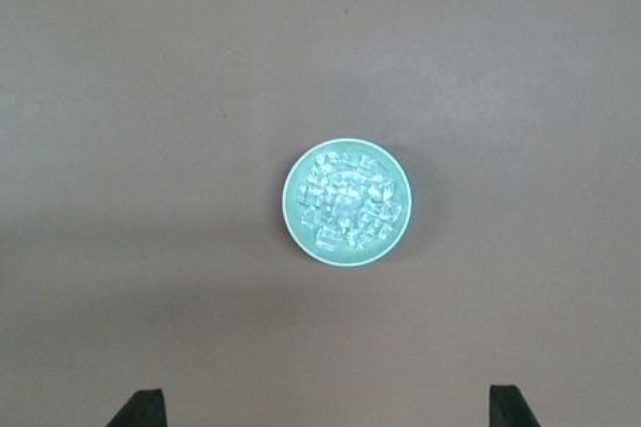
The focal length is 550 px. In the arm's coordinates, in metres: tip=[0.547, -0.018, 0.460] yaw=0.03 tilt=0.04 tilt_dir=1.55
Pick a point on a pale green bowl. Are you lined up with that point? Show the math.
Pale green bowl: pixel (343, 258)
Where the gripper would land: (349, 219)
Offset right in the picture: about -0.008 m
Offset up in the picture: about -0.041 m
Picture right, in the arm's axes = (cos(yaw), sin(yaw)) = (cos(0.03), sin(0.03)) = (1.000, 0.030)
Picture up, in the arm's axes = (-sin(yaw), cos(yaw)) = (-0.030, 1.000)
Move = offset right * picture right + offset up * picture up = -0.008 * (1.000, 0.030) + (-0.041) * (-0.030, 1.000) = (-0.007, -0.041) m
Target = tip + move = (0.547, -0.018) + (-0.007, -0.041) = (0.540, -0.059) m
Distance to move = sqrt((-0.007)^2 + (-0.041)^2) = 0.042 m
Lined up (within 0.02 m)? 0.042 >= 0.02, so no
